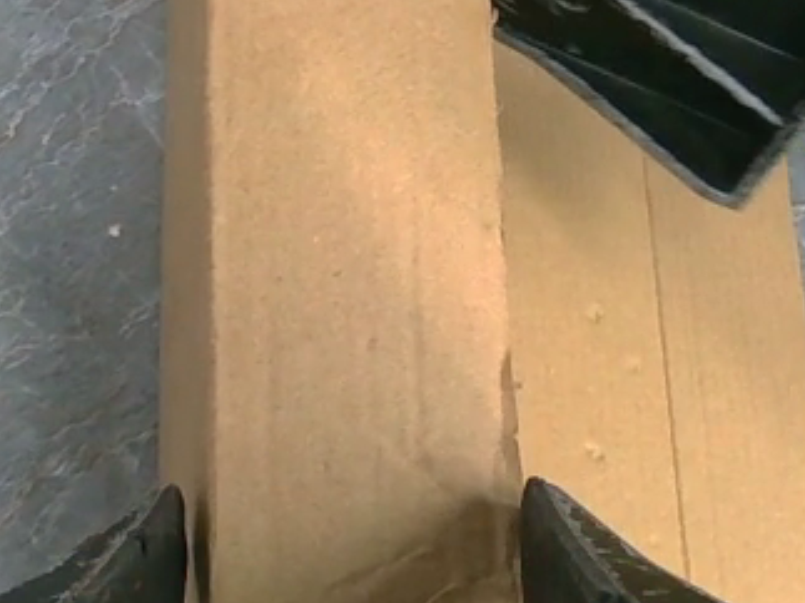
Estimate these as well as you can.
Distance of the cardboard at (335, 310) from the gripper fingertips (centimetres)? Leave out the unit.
3.1
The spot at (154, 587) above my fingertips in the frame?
no
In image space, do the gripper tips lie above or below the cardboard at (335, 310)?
below
